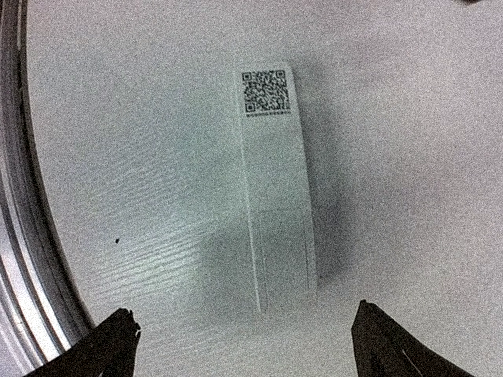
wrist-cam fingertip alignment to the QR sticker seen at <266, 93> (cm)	1.4 right and 7.1 up
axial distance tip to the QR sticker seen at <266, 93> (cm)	9.5
